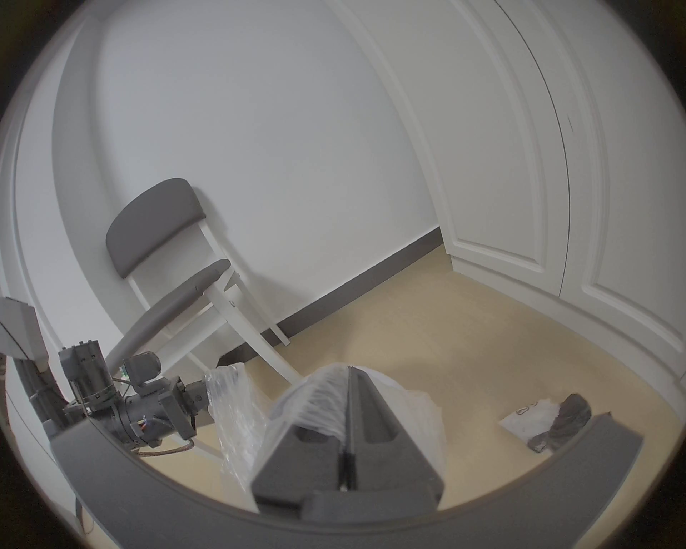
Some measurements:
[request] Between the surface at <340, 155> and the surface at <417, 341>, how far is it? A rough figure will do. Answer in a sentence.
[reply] The estimated distance from the surface at <340, 155> to the surface at <417, 341> is 68 cm.
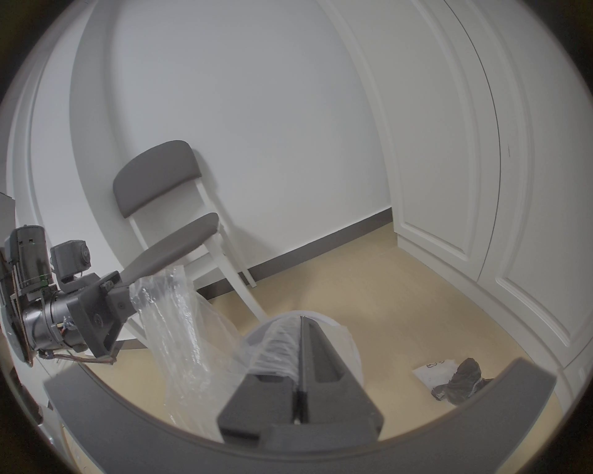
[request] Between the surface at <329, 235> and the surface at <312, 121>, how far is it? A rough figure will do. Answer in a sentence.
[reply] The estimated distance from the surface at <329, 235> to the surface at <312, 121> is 55 cm.
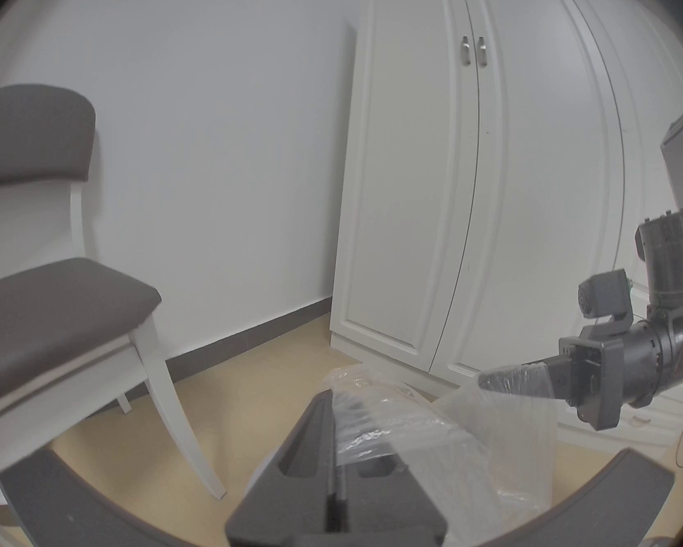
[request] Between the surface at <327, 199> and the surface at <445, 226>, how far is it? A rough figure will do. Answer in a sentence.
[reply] The estimated distance from the surface at <327, 199> to the surface at <445, 226> is 58 cm.
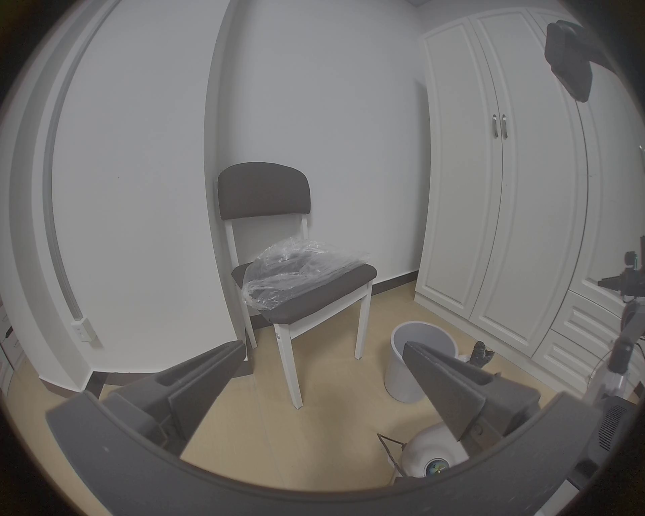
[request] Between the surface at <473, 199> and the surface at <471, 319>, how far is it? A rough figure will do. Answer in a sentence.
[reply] The estimated distance from the surface at <473, 199> to the surface at <471, 319> is 62 cm.
